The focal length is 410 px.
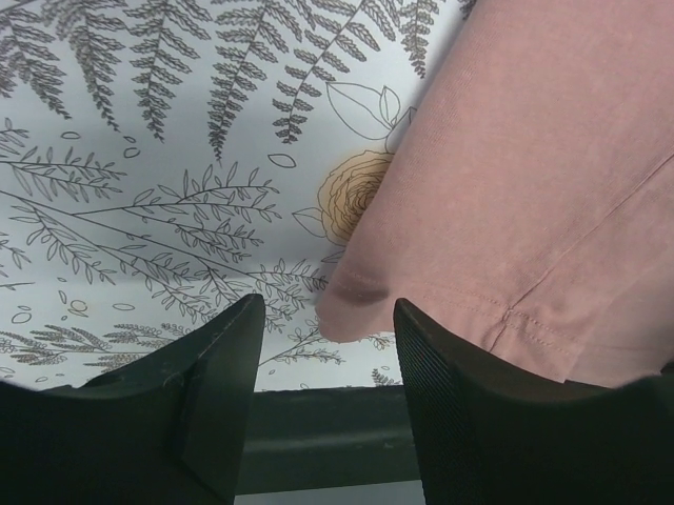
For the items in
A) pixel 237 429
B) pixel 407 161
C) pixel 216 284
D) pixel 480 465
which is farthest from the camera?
pixel 216 284

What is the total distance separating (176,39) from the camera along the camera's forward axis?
0.355 ft

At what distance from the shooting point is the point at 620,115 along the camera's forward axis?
13.8cm

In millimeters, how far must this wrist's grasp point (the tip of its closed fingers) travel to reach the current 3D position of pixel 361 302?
24

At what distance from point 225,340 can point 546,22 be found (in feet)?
0.409

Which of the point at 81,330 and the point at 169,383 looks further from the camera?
the point at 81,330

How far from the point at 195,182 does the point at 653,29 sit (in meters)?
0.147

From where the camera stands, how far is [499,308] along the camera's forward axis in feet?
0.603

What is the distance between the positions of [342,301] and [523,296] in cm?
8.2

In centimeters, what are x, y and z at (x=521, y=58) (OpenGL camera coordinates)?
(5.8, 5.9, -12.2)

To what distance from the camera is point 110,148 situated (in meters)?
0.124

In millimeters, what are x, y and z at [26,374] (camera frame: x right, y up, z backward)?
(-134, -52, -181)

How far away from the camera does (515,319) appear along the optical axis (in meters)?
0.186

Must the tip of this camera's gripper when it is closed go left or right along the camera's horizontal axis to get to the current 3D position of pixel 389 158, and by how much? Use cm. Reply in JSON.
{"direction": "right", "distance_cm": 2.2}

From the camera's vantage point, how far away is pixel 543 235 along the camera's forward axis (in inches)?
6.44

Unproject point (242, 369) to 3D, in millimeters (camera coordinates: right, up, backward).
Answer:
(-24, -32, -116)

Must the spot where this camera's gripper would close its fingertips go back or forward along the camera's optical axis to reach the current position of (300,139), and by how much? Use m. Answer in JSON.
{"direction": "back", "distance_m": 0.019}

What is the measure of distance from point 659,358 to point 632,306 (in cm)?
5.8

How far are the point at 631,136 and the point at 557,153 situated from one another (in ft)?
0.087

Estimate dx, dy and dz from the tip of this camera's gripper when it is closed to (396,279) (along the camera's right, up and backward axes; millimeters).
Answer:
(28, 9, -15)

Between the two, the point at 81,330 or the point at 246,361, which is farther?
the point at 81,330

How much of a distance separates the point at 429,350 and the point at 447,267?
7.7 centimetres

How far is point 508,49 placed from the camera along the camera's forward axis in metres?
0.120

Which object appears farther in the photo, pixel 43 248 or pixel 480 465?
pixel 43 248

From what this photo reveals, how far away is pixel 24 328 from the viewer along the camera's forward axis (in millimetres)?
165

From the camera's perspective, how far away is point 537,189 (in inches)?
5.93

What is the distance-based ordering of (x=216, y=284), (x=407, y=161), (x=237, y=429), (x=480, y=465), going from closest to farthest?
(x=480, y=465) → (x=237, y=429) → (x=407, y=161) → (x=216, y=284)
